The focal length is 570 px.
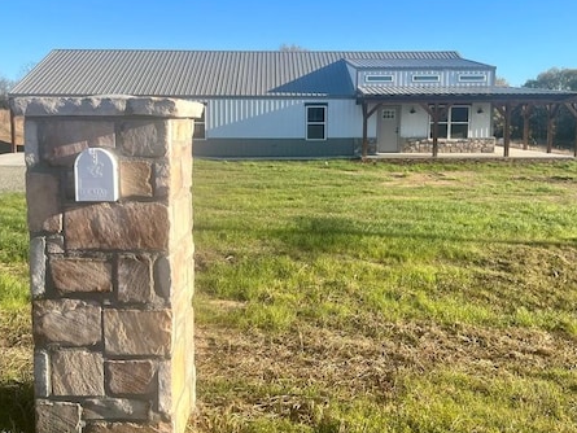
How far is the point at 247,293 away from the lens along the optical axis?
4.63 m

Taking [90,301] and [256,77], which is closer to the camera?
[90,301]

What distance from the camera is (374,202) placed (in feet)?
30.6

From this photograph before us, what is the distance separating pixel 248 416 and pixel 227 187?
883 cm

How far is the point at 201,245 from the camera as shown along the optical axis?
6.06 m

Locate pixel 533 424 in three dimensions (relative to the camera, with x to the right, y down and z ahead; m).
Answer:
(1.13, 0.96, 2.72)

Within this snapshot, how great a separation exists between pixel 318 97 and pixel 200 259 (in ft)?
54.1

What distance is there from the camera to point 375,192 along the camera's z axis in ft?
36.1

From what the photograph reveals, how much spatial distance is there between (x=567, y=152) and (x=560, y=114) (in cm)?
1349

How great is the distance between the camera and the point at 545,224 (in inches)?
288

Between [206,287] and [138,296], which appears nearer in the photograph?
[138,296]

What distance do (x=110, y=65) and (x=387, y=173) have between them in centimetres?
1451

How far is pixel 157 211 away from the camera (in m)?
2.23

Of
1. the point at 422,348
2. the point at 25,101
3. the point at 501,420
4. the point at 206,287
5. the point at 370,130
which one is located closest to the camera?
the point at 25,101

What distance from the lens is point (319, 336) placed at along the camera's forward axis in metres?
3.82

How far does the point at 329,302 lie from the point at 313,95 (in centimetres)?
1753

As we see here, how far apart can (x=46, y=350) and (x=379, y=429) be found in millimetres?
1473

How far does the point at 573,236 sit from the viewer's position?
21.9 feet

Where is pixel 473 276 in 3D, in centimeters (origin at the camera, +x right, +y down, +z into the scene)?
(168, 54, 524)

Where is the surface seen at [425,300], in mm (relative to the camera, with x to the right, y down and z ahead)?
(1081, 655, 4566)

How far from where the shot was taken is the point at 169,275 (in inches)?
89.4

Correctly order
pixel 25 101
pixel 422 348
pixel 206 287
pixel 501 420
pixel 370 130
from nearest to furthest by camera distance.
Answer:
pixel 25 101
pixel 501 420
pixel 422 348
pixel 206 287
pixel 370 130

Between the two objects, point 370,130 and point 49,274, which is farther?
point 370,130
